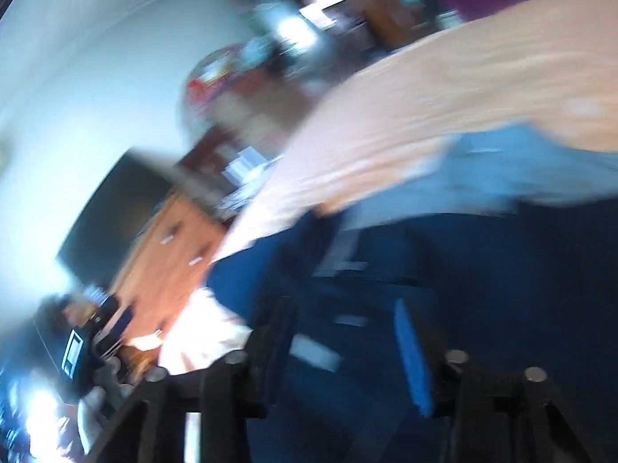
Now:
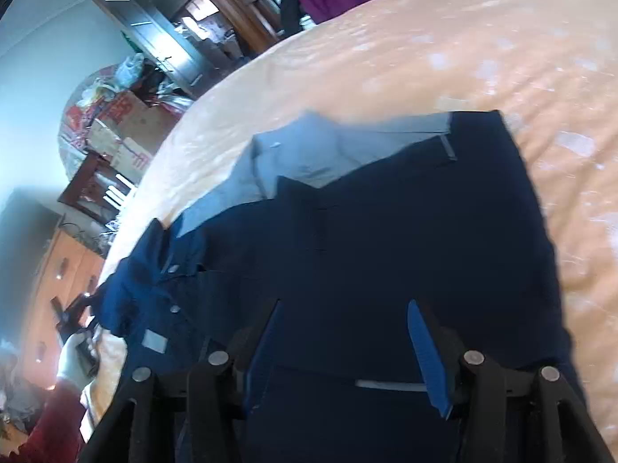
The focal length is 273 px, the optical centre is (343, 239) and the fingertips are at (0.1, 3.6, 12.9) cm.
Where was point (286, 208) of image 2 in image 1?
[527, 230]
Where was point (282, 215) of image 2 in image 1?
[523, 237]
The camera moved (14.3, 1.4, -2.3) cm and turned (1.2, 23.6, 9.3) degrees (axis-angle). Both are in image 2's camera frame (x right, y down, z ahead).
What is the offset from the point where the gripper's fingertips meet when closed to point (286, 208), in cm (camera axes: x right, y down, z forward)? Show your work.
Match in image 1: (527, 230)
Lens distortion: too large to triangulate
Depth by eye ~ 30.0 cm
Right of the camera = (x - centre x) * depth / focal length = (286 - 343) * 30.0 / 273 = -6.3 cm
Down from the camera = (y - centre y) * depth / focal length = (208 - 239) * 30.0 / 273 = -3.4 cm
Offset = (right, down, depth) - fingertips = (-6.3, -3.4, 30.0) - (0.1, 3.6, 12.9) = (-6.4, -7.0, 17.1) cm
Between the fingers? no
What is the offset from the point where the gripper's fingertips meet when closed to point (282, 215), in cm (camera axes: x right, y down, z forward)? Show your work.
Match in image 1: (523, 237)
Lens distortion: too large to triangulate
Depth by eye ~ 29.9 cm
Right of the camera = (x - centre x) * depth / focal length = (282 - 343) * 29.9 / 273 = -6.7 cm
Down from the camera = (y - centre y) * depth / focal length = (215 - 239) * 29.9 / 273 = -2.6 cm
Offset = (right, down, depth) - fingertips = (-6.7, -2.6, 29.9) - (0.1, 3.6, 12.9) = (-6.8, -6.2, 17.0) cm
Between the fingers? no
